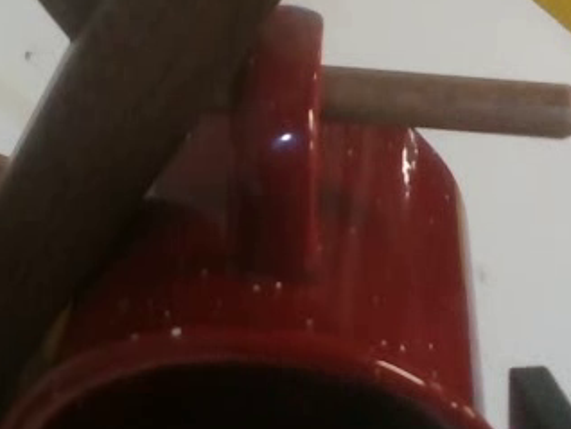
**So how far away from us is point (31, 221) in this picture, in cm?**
19.5 cm.

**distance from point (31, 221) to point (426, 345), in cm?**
7.4 cm.

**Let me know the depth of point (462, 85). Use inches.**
7.4 in.

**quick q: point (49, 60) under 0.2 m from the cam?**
No.

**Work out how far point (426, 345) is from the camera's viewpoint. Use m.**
0.187 m.

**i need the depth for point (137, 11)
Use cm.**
16.4 cm.

